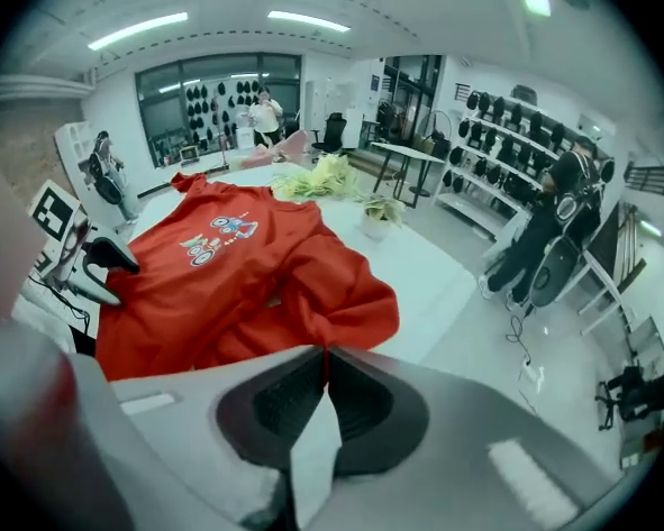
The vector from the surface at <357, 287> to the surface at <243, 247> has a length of 19.2 cm.
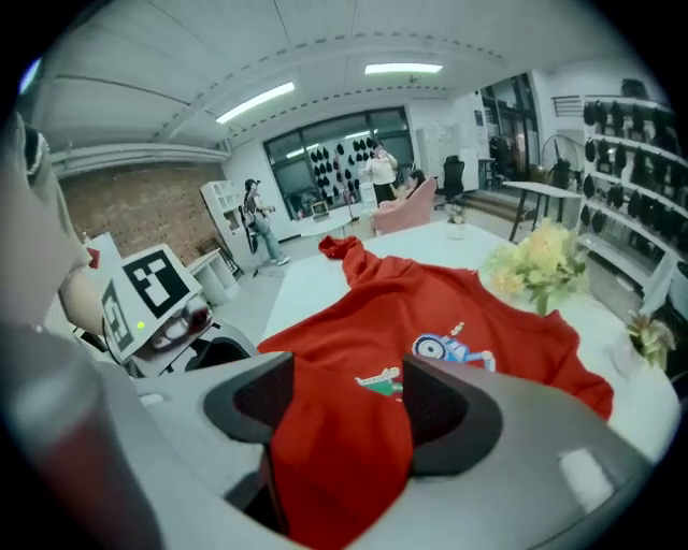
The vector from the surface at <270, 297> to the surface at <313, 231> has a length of 108.3 cm.
